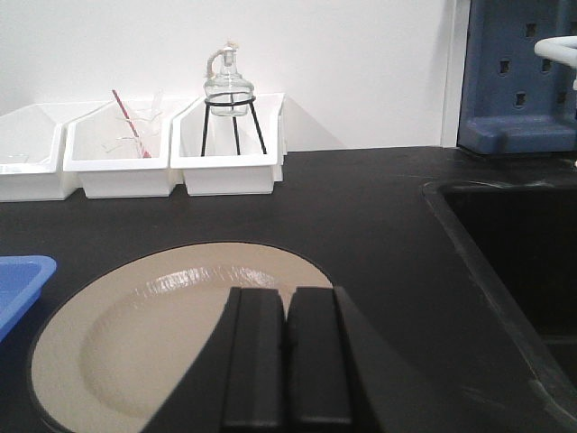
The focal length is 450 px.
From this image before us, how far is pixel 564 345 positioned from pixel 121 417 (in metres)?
0.715

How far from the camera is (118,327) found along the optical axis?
0.360 metres

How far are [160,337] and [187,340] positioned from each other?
0.077 ft

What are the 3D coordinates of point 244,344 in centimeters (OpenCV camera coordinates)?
(-0.9, 2.8, 8.9)

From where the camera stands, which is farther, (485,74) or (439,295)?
(485,74)

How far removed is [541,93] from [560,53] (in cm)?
25.6

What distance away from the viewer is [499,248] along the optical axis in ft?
2.220

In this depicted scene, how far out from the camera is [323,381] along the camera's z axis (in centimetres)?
8.2

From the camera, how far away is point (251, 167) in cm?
64.0

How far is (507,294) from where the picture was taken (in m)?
0.418

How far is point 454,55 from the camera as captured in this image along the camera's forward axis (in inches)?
30.49

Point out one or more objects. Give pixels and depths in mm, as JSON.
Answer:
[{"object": "black tabletop", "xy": [379, 207], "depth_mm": 611}, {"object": "tan disk", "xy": [135, 343], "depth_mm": 346}]

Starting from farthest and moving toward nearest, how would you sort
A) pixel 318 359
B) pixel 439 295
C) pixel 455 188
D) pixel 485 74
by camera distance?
pixel 485 74 → pixel 455 188 → pixel 439 295 → pixel 318 359

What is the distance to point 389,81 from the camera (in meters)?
0.805

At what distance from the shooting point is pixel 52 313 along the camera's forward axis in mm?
349

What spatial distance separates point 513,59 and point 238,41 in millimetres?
467

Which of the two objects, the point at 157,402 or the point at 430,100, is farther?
the point at 430,100

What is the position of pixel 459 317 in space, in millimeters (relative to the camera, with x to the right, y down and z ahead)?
(151, 102, 396)
